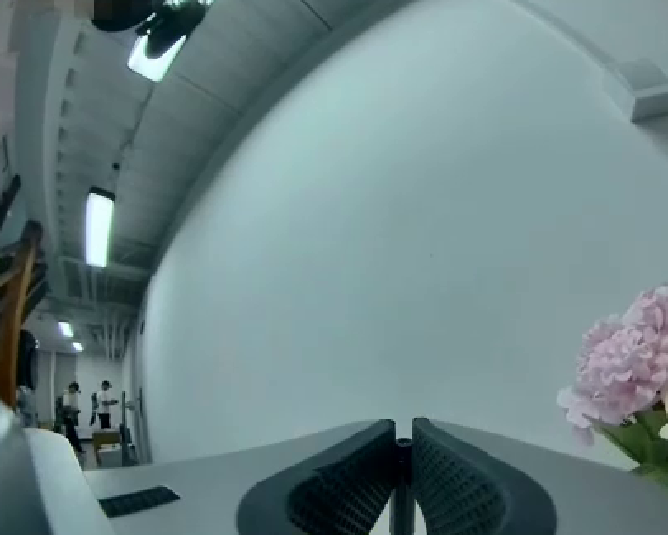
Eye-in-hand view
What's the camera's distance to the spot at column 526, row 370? 8 inches.
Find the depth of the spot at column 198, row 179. 77 inches.
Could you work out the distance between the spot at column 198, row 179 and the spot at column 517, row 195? 88 inches.
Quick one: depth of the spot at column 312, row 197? 25 inches.
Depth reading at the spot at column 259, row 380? 24 inches.
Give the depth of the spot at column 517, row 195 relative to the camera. 11 inches.
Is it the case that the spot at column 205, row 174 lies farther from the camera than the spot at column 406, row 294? Yes.
